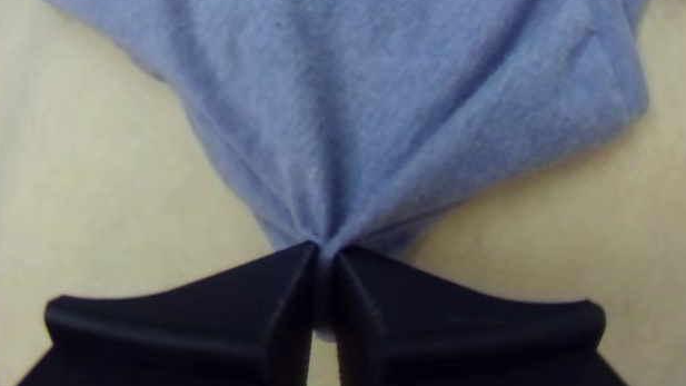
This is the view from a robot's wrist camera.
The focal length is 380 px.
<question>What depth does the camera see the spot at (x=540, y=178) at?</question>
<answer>approx. 12.1 centimeters</answer>
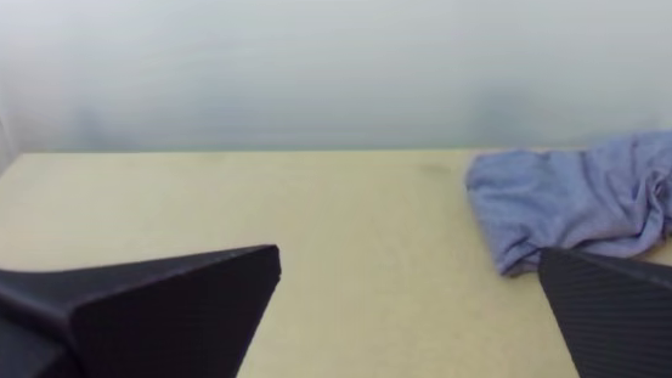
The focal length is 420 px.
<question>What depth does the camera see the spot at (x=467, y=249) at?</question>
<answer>approx. 37.5 centimeters</answer>
